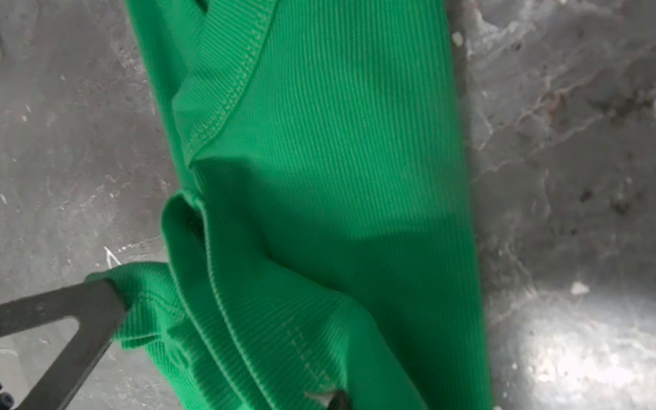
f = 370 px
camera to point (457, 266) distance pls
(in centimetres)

About 11.4cm

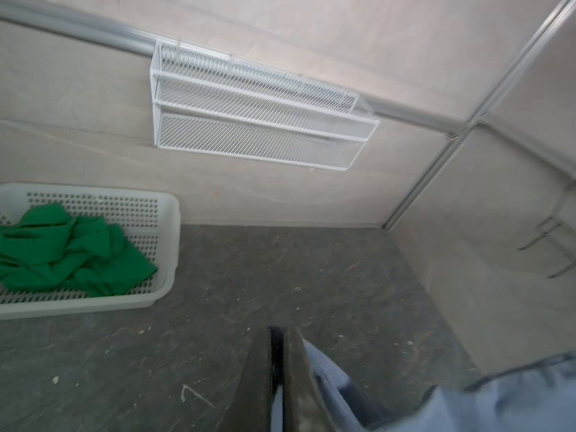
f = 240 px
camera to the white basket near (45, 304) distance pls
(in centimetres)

About 40.2cm

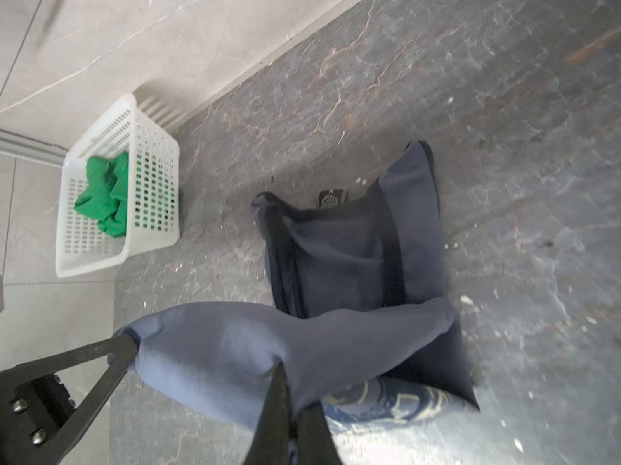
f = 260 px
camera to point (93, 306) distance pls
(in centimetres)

About 61.7cm

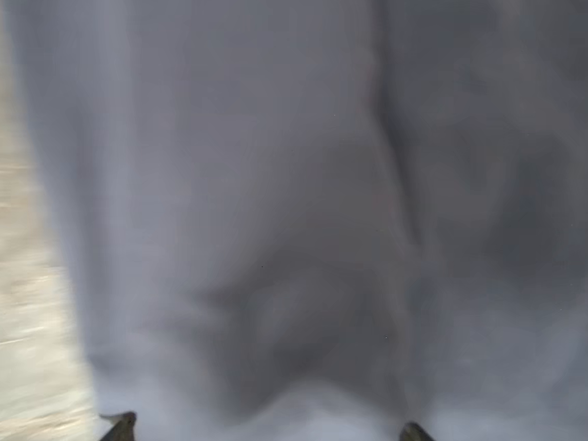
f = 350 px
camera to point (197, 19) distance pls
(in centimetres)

About 12.2cm

